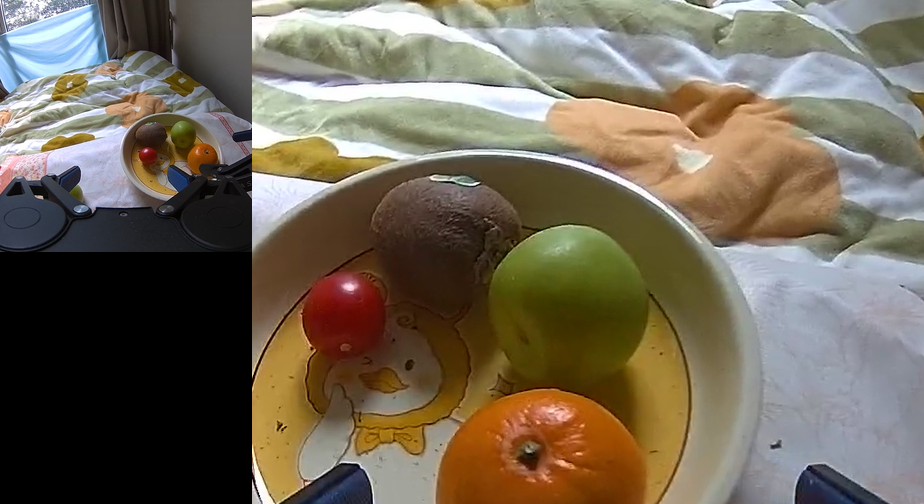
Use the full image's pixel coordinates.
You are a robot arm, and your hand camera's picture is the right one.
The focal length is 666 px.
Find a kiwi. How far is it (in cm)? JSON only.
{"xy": [445, 248], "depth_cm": 23.1}
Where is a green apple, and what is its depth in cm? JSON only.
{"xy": [569, 305], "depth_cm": 20.1}
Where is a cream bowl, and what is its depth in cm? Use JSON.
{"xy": [734, 337], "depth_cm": 21.3}
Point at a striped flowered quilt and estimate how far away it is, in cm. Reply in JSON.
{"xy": [569, 35], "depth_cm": 70.1}
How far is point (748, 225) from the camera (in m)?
0.56
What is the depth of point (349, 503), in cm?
11.6
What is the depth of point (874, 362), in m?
0.24
